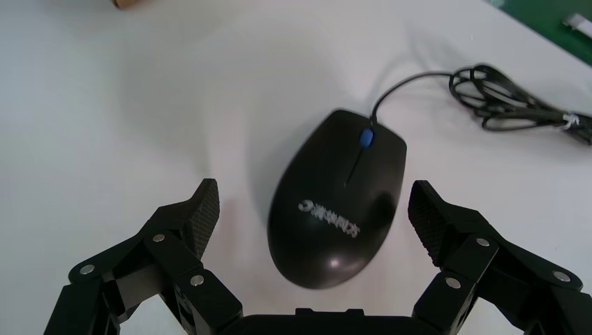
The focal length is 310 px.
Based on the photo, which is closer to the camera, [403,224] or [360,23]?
[403,224]

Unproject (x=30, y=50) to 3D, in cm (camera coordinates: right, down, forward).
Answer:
(-18.0, -8.1, 20.3)

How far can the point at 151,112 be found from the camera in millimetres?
200

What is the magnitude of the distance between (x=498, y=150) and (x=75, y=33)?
0.32 m

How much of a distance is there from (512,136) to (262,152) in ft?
0.65

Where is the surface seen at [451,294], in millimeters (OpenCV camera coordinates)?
(39, 31, 76)

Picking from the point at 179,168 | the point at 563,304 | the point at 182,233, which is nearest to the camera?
the point at 563,304

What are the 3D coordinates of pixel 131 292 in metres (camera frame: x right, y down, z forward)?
(-0.052, 0.038, 0.094)

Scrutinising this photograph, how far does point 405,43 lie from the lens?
0.868 ft

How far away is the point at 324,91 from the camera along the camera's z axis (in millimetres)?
230

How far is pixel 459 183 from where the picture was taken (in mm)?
210

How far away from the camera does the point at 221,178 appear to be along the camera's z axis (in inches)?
7.44

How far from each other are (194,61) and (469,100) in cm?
21.8

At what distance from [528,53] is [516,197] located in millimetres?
162

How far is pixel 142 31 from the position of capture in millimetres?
226

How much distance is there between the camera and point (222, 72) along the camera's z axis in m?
0.22

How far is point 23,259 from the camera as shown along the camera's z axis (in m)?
0.15

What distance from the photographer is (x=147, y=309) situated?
0.15 meters

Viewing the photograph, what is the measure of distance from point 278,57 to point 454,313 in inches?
8.33

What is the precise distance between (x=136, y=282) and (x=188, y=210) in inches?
1.22

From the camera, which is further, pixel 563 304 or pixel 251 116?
pixel 251 116

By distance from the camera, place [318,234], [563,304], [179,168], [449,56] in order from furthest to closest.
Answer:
[449,56] > [179,168] > [318,234] > [563,304]
